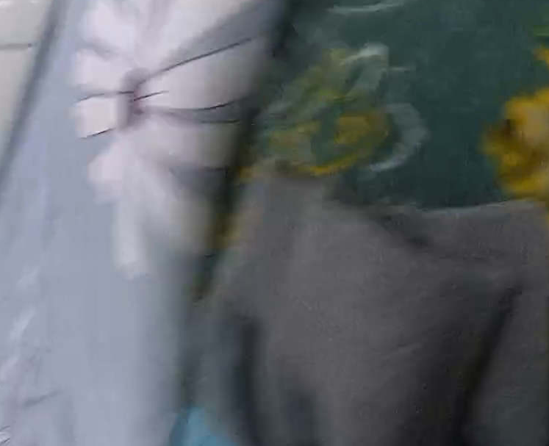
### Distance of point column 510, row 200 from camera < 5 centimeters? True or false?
false

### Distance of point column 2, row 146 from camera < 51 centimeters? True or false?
false

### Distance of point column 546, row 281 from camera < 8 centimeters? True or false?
false

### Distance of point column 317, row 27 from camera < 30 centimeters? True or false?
true

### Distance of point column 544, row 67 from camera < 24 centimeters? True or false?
true

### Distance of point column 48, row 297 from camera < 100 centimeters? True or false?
true

